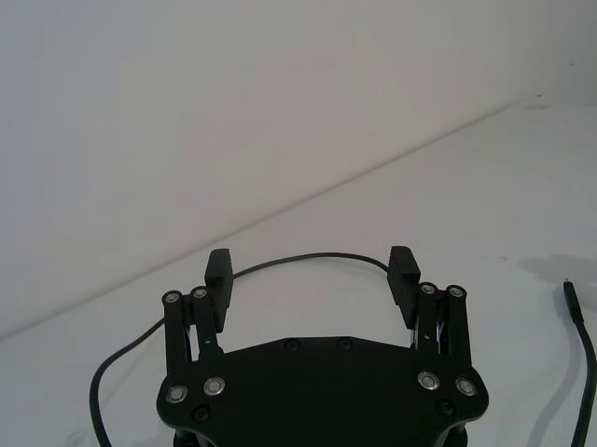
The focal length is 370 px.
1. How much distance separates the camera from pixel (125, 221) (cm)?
Close to 36.3 centimeters.
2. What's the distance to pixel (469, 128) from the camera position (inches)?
Roughly 24.2 inches.
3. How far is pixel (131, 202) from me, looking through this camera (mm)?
I'd estimate 358 millimeters.
